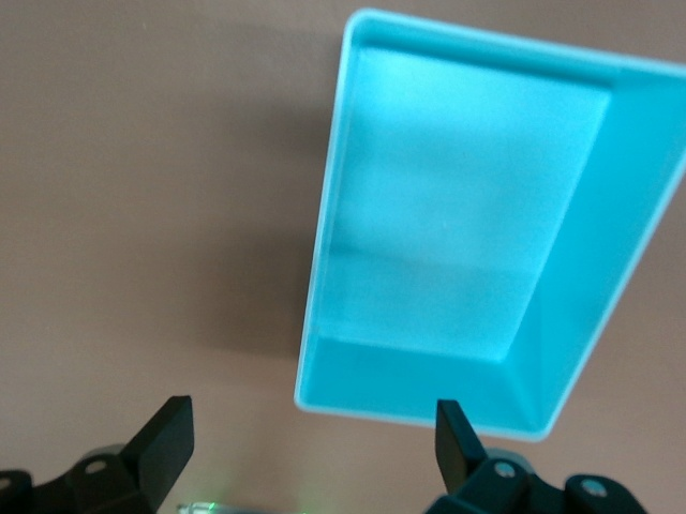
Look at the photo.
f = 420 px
Please say distance from gripper finger tip until the box near (584, 278). Measure in centimetres.
The box near (584, 278) is 29.3 cm away.
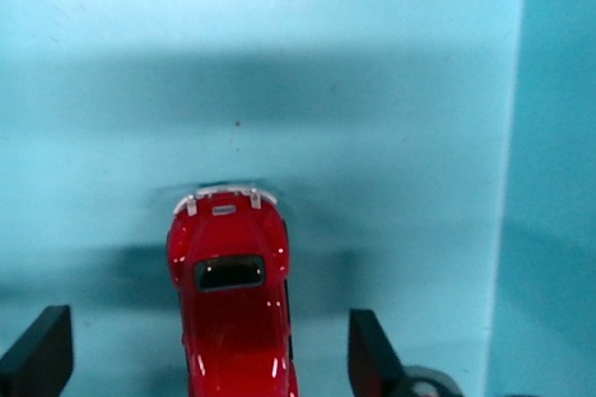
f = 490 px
Please say distance from gripper finger tip until the toy near (209, 336). Measure in centimetres.
The toy near (209, 336) is 0.9 cm away.
